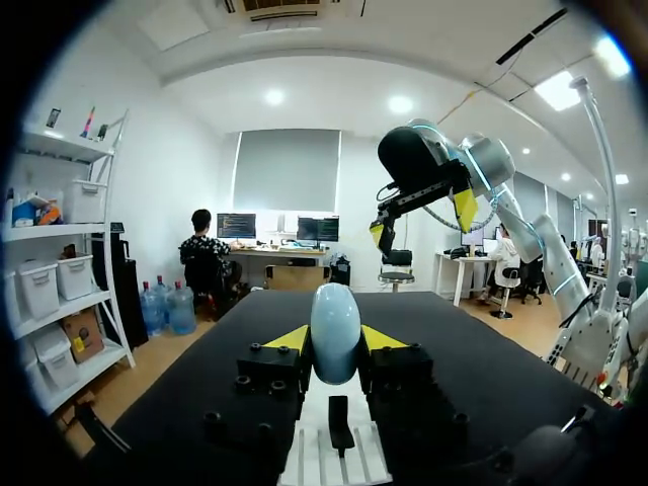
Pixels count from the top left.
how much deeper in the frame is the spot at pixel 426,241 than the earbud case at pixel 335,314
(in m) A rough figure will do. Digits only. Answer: 2.8
